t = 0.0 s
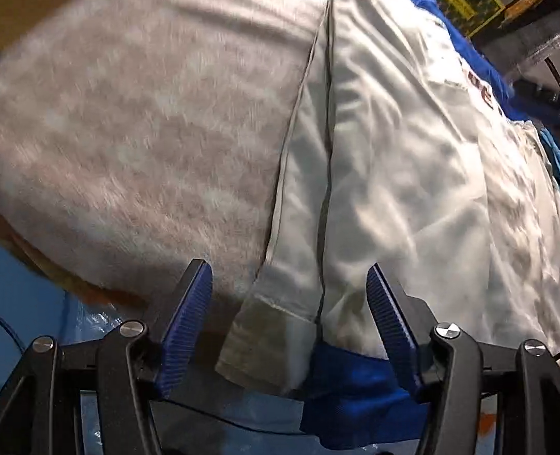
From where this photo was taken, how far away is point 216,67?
~186 mm
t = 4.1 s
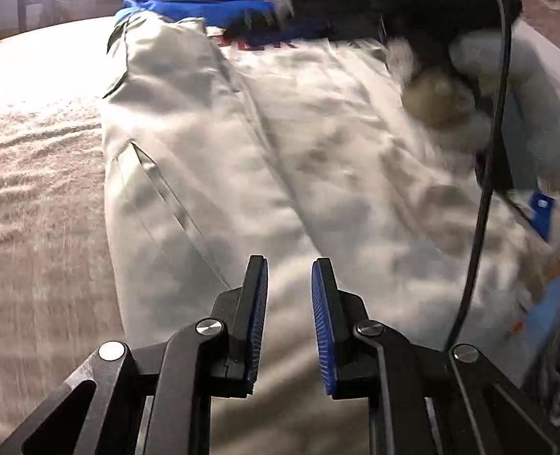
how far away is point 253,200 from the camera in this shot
~254 mm
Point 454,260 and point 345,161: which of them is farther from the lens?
Point 345,161
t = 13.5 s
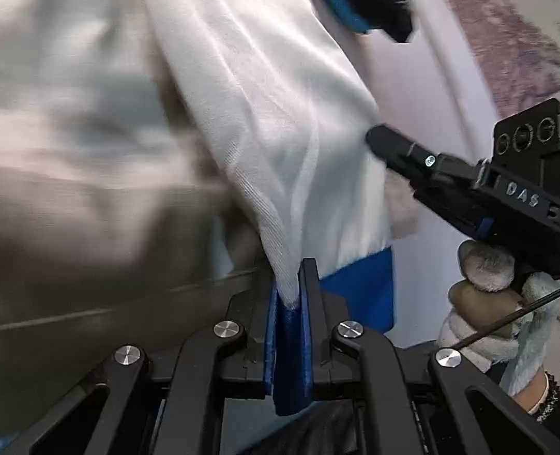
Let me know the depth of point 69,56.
~84 mm
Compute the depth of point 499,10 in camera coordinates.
~808 mm
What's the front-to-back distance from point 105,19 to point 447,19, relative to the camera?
~853 mm
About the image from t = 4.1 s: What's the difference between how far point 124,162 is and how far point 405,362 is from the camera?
~174 mm
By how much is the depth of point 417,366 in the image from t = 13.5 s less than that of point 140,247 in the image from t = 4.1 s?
140 mm
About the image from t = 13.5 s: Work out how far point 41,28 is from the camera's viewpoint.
~75 mm
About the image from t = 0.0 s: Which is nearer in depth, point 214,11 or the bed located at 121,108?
The bed located at 121,108
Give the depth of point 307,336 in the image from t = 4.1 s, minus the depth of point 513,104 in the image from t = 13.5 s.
-655 mm
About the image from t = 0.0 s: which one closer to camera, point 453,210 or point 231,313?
Point 231,313
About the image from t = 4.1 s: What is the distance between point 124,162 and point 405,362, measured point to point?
~252 mm
